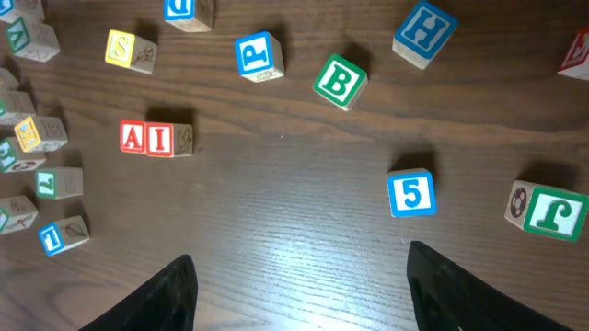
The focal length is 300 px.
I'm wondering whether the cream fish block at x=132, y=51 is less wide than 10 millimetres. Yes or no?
No

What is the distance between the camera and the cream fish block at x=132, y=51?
It's about 268 millimetres away.

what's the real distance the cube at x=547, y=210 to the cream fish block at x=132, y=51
About 343 millimetres, straight-line.

